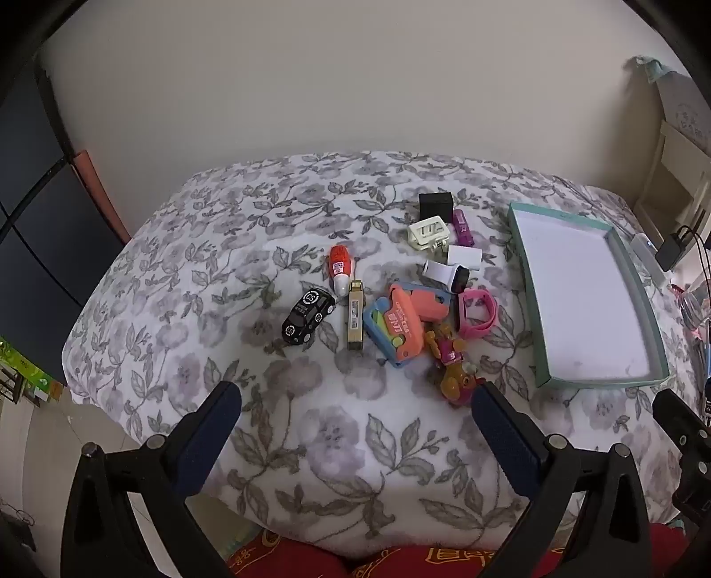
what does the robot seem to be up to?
it looks like it's getting ready to sort or move the small items on the table, maybe into the empty tray.
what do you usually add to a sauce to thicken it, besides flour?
cornstarch
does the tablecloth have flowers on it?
yes, it does
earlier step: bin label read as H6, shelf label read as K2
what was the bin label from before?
it was H6
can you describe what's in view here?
a table with a floral cloth holds a small pile of odds and ends, including a black toy car, a red and white bottle and some colourful plastic toys. a shallow tray with a pale green rim sits to the right, and two dark gripper arms reach in from the bottom. there's a plain wall behind the table.
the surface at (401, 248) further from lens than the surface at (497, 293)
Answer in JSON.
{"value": true}
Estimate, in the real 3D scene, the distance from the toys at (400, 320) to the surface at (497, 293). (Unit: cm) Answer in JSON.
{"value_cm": 14.1}
